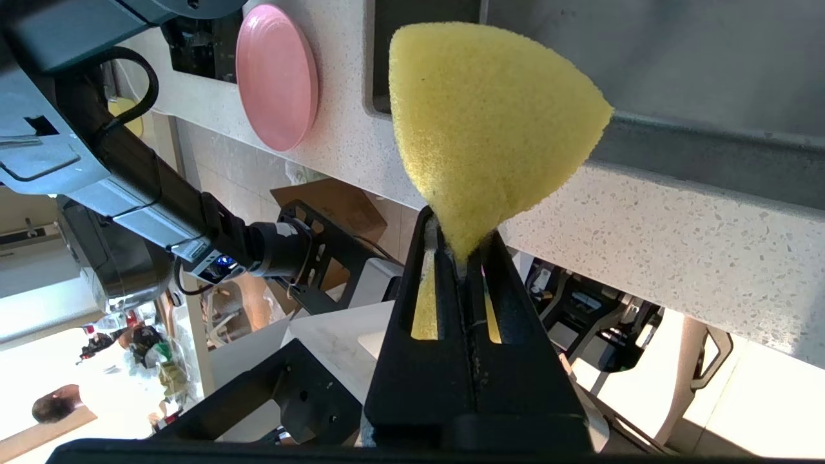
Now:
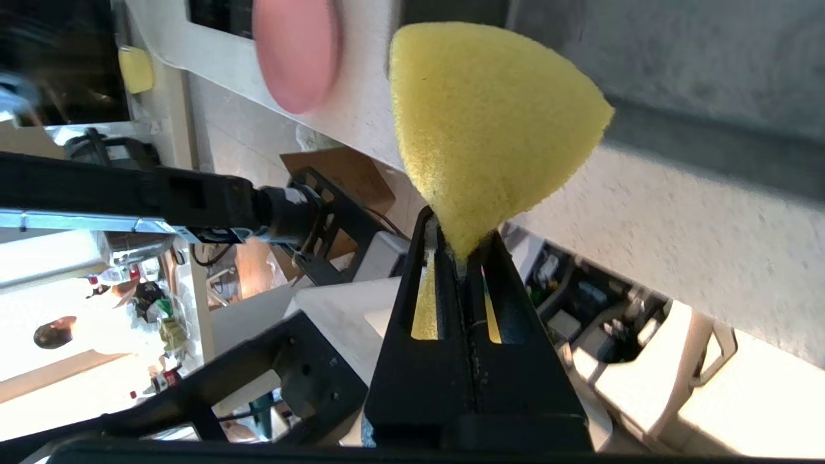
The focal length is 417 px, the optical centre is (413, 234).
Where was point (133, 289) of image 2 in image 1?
[130, 334]
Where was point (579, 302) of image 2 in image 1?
[574, 312]
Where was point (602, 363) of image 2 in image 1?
[603, 373]
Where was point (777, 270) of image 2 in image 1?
[739, 266]
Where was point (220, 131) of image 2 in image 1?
[209, 171]
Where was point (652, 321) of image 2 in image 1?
[648, 326]
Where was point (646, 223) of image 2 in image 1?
[617, 230]
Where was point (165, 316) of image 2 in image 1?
[164, 359]
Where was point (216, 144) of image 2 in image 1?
[206, 184]
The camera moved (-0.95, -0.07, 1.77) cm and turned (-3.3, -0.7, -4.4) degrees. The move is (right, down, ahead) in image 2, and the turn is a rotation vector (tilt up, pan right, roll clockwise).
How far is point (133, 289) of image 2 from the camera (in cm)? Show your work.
In image 1: (130, 334)
Lens distortion: small
Without the rotation = (130, 334) rotated by (3.3, 0.7, 4.4) degrees = (135, 287)
Parallax in x = 135 - 133 = 2 px, too small to triangulate
Depth by eye ≈ 172.7 cm
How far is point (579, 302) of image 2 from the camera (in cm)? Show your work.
In image 1: (574, 312)
Lens distortion: small
Without the rotation = (574, 312) rotated by (3.3, 0.7, 4.4) degrees = (573, 300)
Parallax in x = 573 - 579 = -6 px, too small to triangulate
Depth by eye ≈ 104.4 cm
